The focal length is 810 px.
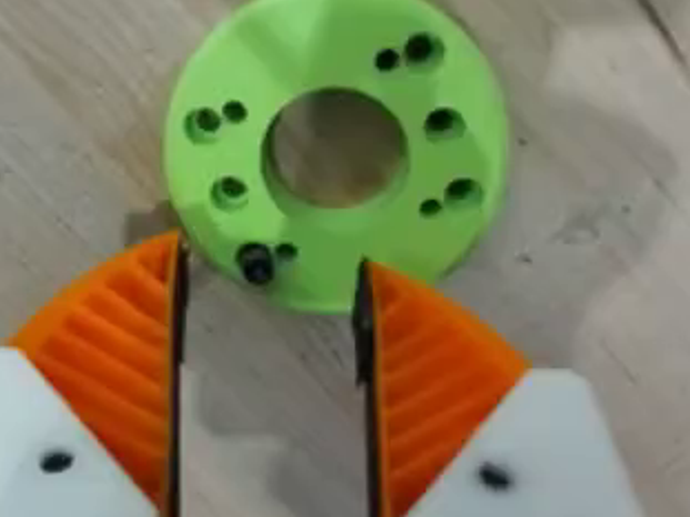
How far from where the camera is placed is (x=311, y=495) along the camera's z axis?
0.268 metres

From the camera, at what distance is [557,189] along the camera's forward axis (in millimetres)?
233

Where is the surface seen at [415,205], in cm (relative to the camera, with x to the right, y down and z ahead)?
(1.8, -1.4, 21.3)

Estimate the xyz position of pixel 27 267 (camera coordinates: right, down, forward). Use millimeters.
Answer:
(-96, 3, 238)

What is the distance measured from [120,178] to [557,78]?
0.407 feet

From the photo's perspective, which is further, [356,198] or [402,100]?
[356,198]

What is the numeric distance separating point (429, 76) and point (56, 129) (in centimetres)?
10.5

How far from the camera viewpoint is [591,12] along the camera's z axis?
0.217 m

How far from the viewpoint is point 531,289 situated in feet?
0.798

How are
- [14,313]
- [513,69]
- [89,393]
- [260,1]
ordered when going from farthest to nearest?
[14,313], [513,69], [260,1], [89,393]

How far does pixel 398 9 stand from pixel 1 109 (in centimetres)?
11.4

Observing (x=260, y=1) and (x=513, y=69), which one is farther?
(x=513, y=69)

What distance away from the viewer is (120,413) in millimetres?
153

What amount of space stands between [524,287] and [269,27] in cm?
10.6

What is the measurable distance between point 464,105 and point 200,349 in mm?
109

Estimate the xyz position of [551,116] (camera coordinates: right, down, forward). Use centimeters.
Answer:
(5.6, -3.9, 22.6)

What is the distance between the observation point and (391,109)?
20.4 centimetres

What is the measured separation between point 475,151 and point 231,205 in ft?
0.212

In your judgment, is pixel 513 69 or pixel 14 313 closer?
pixel 513 69

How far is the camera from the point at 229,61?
7.89 inches

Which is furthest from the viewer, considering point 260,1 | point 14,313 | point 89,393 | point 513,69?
point 14,313

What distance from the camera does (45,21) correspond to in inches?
8.39

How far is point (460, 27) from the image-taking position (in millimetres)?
217
